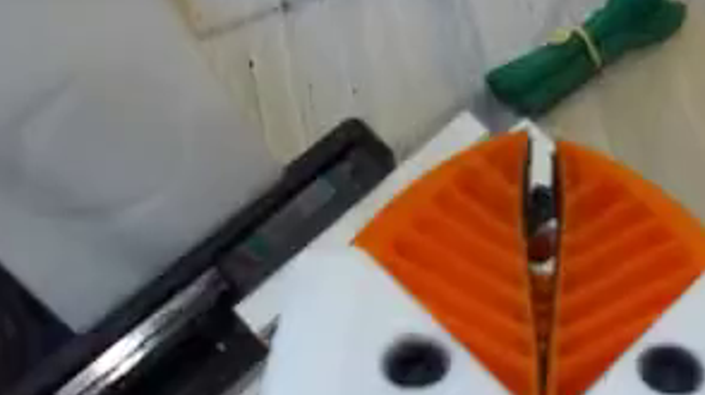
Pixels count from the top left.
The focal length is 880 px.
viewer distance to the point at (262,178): 206 millimeters
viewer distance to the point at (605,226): 141 millimeters
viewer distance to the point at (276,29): 453 millimeters
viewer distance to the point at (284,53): 448 millimeters
